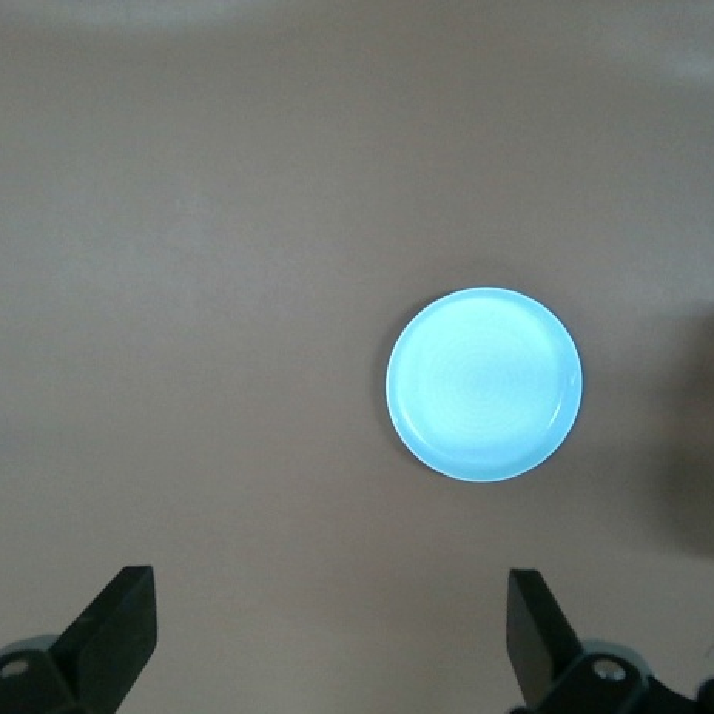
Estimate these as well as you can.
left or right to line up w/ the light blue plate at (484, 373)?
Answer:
That's right.
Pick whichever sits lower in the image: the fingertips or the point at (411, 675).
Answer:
The point at (411, 675) is lower in the image.
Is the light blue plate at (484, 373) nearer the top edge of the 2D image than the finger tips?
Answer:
Yes.
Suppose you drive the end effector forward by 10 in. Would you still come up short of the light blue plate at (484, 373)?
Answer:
Yes
